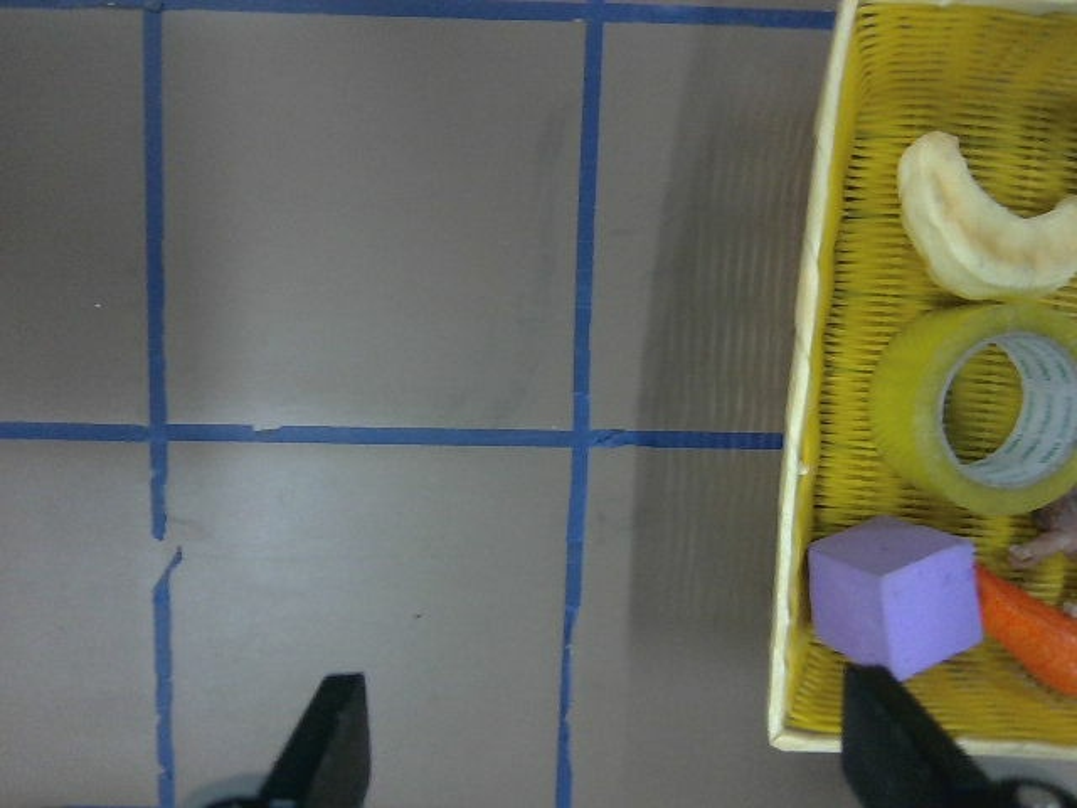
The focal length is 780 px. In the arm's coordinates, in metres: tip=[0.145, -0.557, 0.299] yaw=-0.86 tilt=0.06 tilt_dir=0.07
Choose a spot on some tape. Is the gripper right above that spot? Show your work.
Tape: pixel (1030, 470)
Going straight down, the gripper lands at: (548, 478)
Offset right in the picture ≈ 0.258 m
Offset up in the picture ≈ 0.002 m
Picture right, in the arm's axes = (cos(yaw), sin(yaw)) = (cos(-0.86), sin(-0.86)) = (0.652, -0.758)
Picture up, in the arm's axes = (-sin(yaw), cos(yaw)) = (0.758, 0.652)
Move = offset right × picture right + offset up × picture up = 0.258 × (0.652, -0.758) + 0.002 × (0.758, 0.652) = (0.170, -0.194) m
New position = tip + move = (0.145, -0.557) + (0.170, -0.194) = (0.315, -0.751) m
Length of the move = √(0.170² + (-0.194)²) = 0.258 m
Lined up (within 0.02 m)? 0.258 ≥ 0.02, so no
